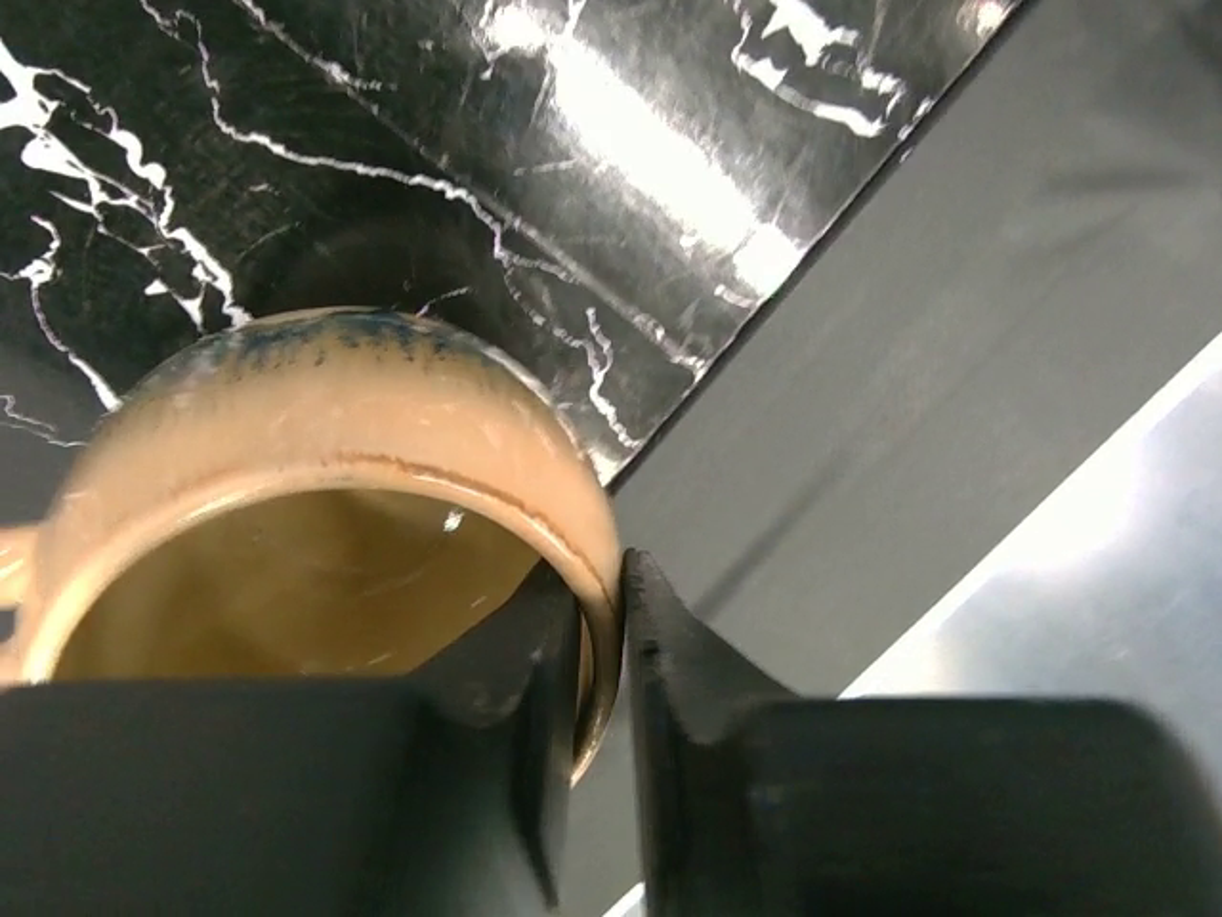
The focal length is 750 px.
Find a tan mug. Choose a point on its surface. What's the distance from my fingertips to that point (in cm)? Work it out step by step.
Where the fingertips would meet: pixel (604, 562), depth ≈ 14.9 cm
Tan mug: pixel (325, 478), depth ≈ 9.8 cm
Ahead = object depth - fingertip depth = 9.8 - 14.9 = -5.1 cm
Right of the fingertips ≈ -3.6 cm
Down from the fingertips ≈ -1.8 cm
Straight-line distance = √(ahead² + right² + down²) = √((-5.1)² + (-3.6)² + (-1.8)²) = 6.5 cm
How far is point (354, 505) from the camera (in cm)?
18.4
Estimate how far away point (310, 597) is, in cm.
17.0
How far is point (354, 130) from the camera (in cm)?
17.2
